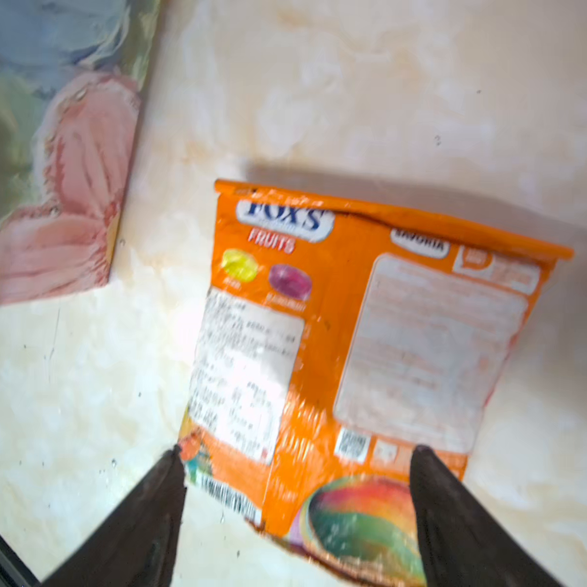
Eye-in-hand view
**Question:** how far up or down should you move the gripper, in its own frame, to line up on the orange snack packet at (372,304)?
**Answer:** Up 2.6 cm.

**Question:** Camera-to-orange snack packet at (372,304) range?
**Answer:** 12.0 cm.

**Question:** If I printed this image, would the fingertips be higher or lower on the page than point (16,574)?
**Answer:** Higher.

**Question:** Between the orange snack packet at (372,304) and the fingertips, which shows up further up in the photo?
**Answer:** The orange snack packet at (372,304).

